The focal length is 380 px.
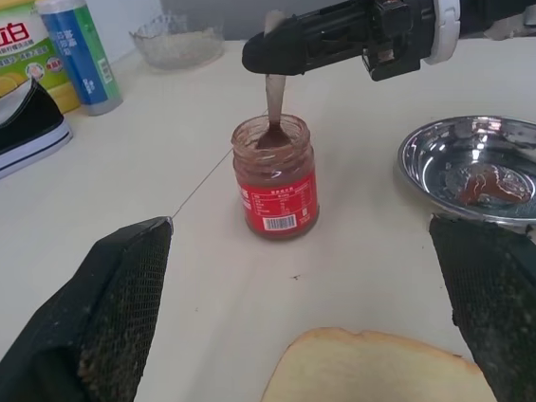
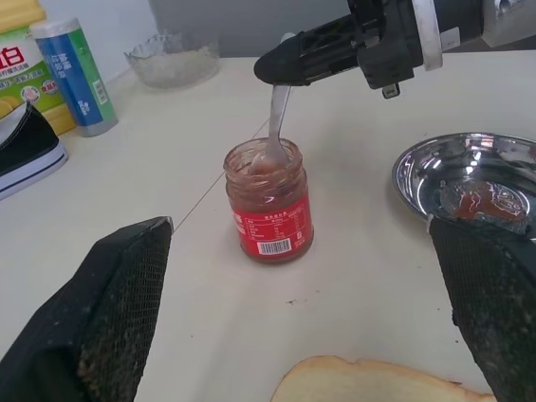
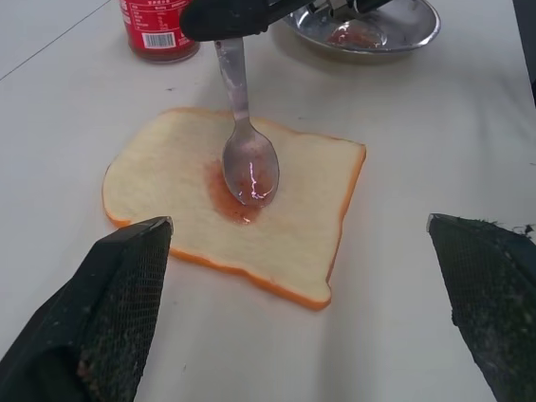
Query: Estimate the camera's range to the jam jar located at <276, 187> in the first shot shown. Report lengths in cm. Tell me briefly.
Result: Estimated at 25.6 cm.
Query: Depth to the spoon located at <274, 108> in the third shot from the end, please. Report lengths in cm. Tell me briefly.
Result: Roughly 25.9 cm from the viewpoint.
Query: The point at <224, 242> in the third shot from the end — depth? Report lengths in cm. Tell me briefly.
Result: 30.3 cm, roughly.
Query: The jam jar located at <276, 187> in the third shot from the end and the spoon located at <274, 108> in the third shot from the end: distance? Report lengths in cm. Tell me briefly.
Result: The distance is about 5.5 cm.
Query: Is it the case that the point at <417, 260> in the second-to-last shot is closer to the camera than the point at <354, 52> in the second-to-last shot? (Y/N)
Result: N
